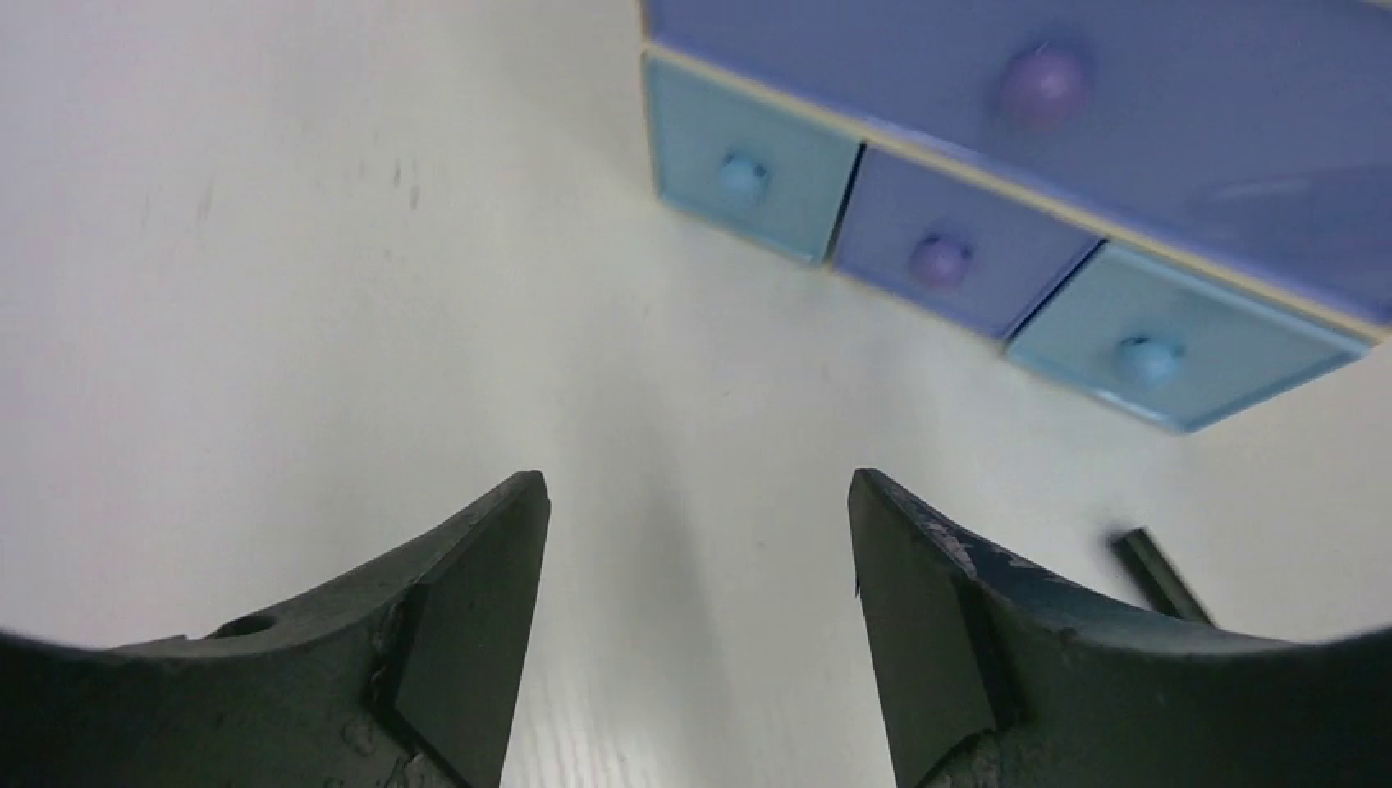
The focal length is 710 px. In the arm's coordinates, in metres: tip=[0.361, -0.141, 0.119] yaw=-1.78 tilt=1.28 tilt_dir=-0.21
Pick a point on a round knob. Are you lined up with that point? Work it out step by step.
Round knob: at (1046, 86)
Going straight down, the gripper lands at: (702, 567)
Gap right in the picture ~ 0.083 m
Gap up in the picture ~ 0.090 m
Picture right, in the arm's axes = (cos(yaw), sin(yaw)) = (cos(-1.78), sin(-1.78)) = (-0.208, -0.978)
Picture up, in the arm's axes = (-sin(yaw), cos(yaw)) = (0.978, -0.208)
Move = gap right * picture right + gap up * picture up = 0.083 * (-0.208, -0.978) + 0.090 * (0.978, -0.208) = (0.071, -0.100) m
Goal = tip + move = (0.361, -0.141) + (0.071, -0.100) = (0.432, -0.241) m
Distance to move = sqrt(0.071**2 + (-0.100)**2) = 0.123 m
Lined up (within 0.02 m)? 0.123 >= 0.02, so no
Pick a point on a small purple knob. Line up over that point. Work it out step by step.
Small purple knob: at (939, 261)
Going straight down, the gripper lands at: (702, 567)
Gap right in the picture ~ 0.082 m
Gap up in the picture ~ 0.094 m
Picture right, in the arm's axes = (cos(yaw), sin(yaw)) = (cos(-1.78), sin(-1.78)) = (-0.208, -0.978)
Picture up, in the arm's axes = (-sin(yaw), cos(yaw)) = (0.978, -0.208)
Move = gap right * picture right + gap up * picture up = 0.082 * (-0.208, -0.978) + 0.094 * (0.978, -0.208) = (0.075, -0.100) m
Goal = tip + move = (0.361, -0.141) + (0.075, -0.100) = (0.436, -0.241) m
Distance to move = sqrt(0.075**2 + (-0.100)**2) = 0.125 m
Already lined up (within 0.02 m)? 0.125 >= 0.02, so no
